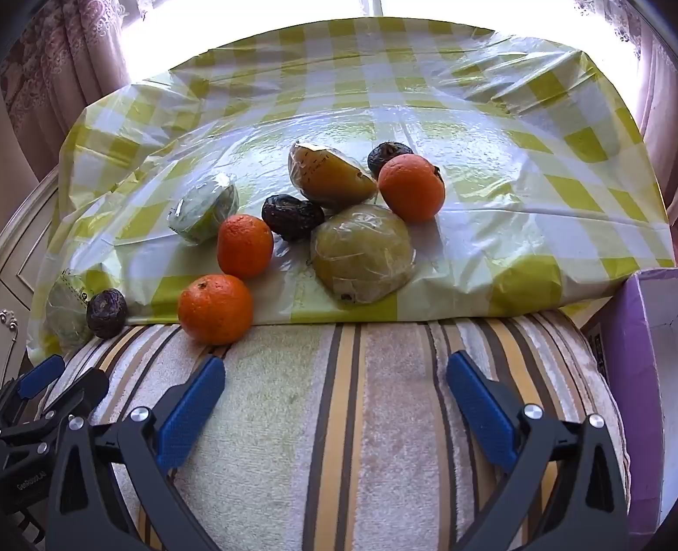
**quick q: the surface at [400, 190] farther from cam than the surface at [342, 462]?
A) No
B) Yes**
B

**which is nearer, the surface at [222, 268] or the surface at [368, 377]
A) the surface at [368, 377]
B) the surface at [222, 268]**
A

**I need the actual distance from the surface at [342, 462] to the surface at [400, 190], not the on-screen one.
A) 0.137 m
B) 0.231 m**
A

**What distance is the surface at [502, 217] from the camera at?
A) 0.036 m
B) 0.077 m
C) 0.165 m**
C

